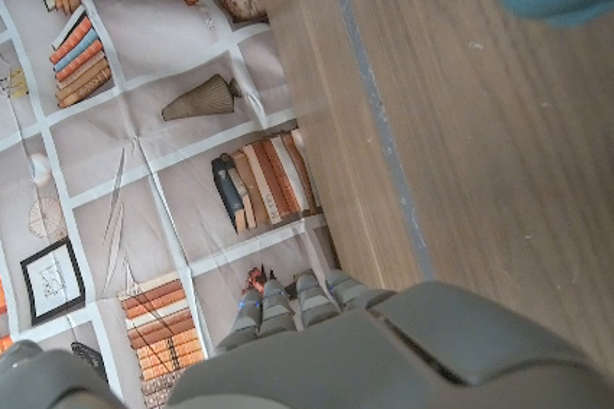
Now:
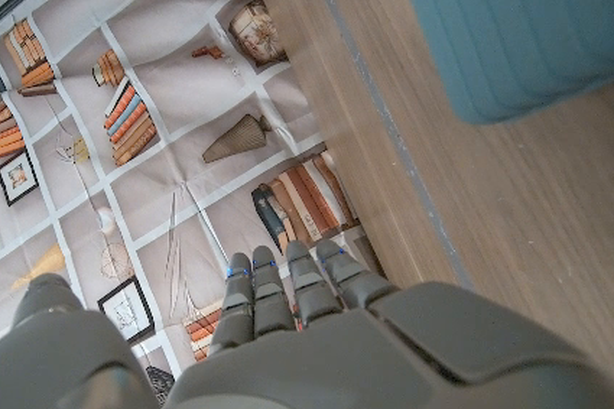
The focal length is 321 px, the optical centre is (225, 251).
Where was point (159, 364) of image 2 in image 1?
[87, 341]
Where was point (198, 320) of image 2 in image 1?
[136, 295]
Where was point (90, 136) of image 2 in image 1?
[31, 68]
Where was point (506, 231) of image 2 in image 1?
[496, 222]
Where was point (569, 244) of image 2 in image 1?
[586, 241]
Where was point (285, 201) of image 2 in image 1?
[247, 176]
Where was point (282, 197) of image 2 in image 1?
[244, 171]
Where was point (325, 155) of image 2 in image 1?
[295, 134]
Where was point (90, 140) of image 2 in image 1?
[31, 73]
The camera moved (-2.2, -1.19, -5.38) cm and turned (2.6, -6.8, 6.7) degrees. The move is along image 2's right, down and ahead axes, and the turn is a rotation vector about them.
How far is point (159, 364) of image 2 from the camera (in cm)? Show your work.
In image 1: (87, 341)
Lens distortion: small, but non-square pixels can throw off triangulation
Depth by eye: about 57.2 cm
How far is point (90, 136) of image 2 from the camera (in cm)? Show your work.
In image 1: (31, 68)
Lens distortion: small, but non-square pixels can throw off triangulation
Depth by eye: about 70.2 cm
